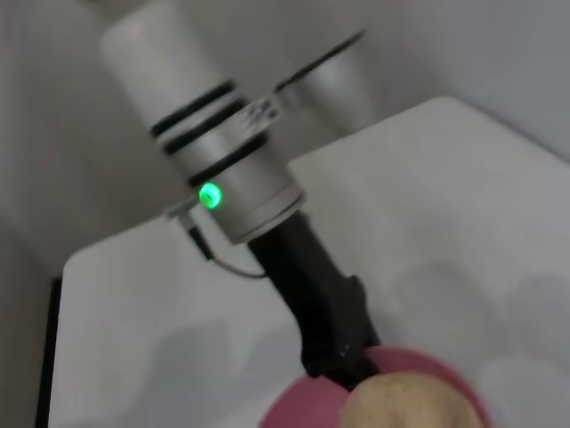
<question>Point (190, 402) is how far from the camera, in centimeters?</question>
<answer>It's 49 centimeters away.</answer>
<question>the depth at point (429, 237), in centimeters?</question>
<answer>Looks like 56 centimeters.</answer>
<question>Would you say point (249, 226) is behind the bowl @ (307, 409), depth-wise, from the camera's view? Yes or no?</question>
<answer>no</answer>
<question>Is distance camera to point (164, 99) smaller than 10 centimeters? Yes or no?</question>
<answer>no</answer>
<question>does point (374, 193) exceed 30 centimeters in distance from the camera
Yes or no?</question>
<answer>yes</answer>
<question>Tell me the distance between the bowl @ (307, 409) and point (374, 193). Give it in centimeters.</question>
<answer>Just about 30 centimeters.</answer>
